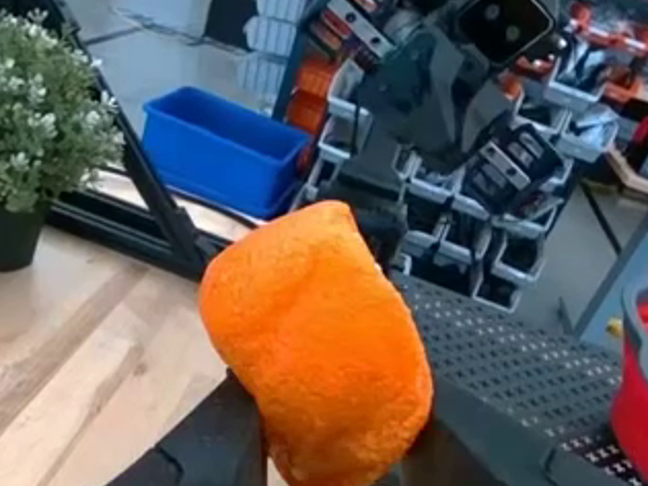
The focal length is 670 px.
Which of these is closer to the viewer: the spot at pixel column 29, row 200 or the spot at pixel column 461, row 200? spot at pixel column 29, row 200
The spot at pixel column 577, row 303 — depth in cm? 300.3
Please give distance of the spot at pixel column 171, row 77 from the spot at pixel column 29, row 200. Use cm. 364.5
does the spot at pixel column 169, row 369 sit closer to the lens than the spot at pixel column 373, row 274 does No.
